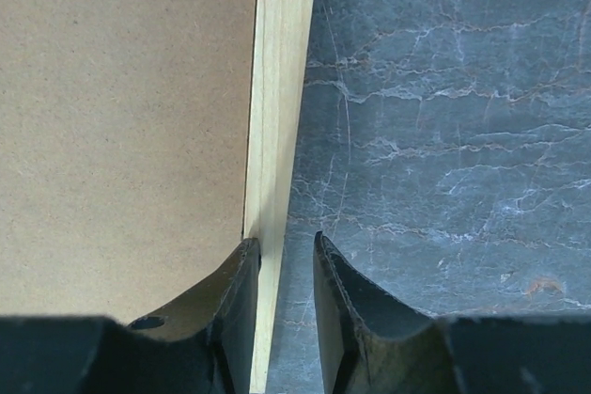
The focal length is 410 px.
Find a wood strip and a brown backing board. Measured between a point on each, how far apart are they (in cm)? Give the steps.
Wood strip: at (268, 193), depth ≈ 14.7 cm
Brown backing board: at (71, 84), depth ≈ 12.8 cm
Difference across the image ≈ 7.1 cm
Depth difference = 14.7 - 12.8 = 1.9 cm
Distance = √(difference across the image² + depth difference²) = √(7.1² + 1.9²) = 7.3 cm
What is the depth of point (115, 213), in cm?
15.4
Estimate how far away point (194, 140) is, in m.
0.14
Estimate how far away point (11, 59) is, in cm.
12.4
